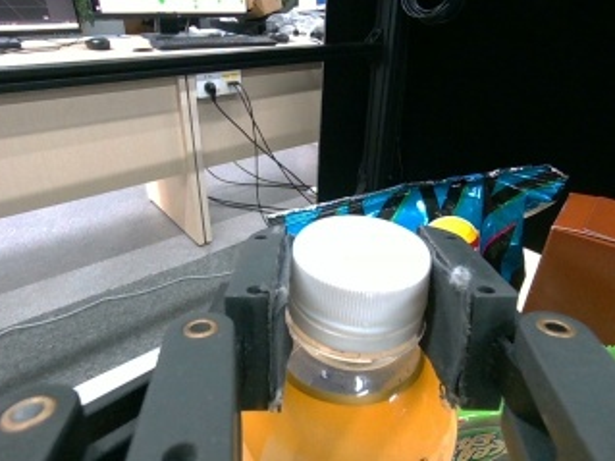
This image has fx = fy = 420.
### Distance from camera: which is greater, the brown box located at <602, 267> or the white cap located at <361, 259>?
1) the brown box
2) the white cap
1)

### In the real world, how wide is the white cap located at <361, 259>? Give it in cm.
2.8 cm

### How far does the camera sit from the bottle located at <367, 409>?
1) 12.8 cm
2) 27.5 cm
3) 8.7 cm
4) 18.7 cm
3)

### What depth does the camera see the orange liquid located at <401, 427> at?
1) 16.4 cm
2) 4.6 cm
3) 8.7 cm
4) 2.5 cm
3)

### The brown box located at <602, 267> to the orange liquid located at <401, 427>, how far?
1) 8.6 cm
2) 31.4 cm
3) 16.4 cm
3)

